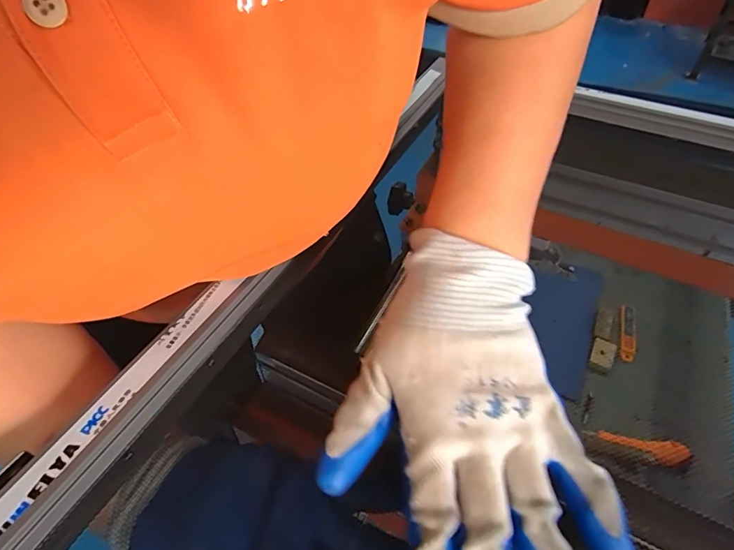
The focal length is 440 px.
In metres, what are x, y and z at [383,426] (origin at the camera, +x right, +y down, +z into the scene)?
(0.008, 0.077, 0.221)

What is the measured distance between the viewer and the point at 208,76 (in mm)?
156

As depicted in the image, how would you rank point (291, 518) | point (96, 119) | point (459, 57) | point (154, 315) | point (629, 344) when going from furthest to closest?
point (629, 344) → point (154, 315) → point (459, 57) → point (291, 518) → point (96, 119)

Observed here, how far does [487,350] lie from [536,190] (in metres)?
0.101

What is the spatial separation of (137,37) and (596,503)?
26.7 cm

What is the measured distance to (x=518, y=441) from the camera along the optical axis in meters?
0.210

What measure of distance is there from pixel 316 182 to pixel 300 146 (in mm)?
25

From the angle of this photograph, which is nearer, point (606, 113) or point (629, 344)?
point (606, 113)

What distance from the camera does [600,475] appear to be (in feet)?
0.686

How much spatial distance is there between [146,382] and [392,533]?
0.158m

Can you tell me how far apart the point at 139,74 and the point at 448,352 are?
174 millimetres

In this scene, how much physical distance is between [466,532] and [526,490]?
33 millimetres

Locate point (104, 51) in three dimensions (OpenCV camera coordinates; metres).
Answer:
(-0.086, -0.073, 0.143)

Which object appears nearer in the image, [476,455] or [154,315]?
[476,455]

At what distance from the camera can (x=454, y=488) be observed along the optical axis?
8.01 inches

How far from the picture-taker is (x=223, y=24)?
14.4 centimetres

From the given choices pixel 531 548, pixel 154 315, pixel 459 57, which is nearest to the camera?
pixel 531 548

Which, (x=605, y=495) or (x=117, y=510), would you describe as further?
(x=117, y=510)

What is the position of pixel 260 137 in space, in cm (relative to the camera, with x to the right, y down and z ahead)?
(-4.4, -5.6, 17.9)

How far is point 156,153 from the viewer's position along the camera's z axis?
0.566ft

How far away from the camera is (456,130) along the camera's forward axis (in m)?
0.266

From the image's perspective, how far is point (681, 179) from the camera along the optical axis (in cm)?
43.8

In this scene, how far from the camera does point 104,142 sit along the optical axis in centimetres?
16.1
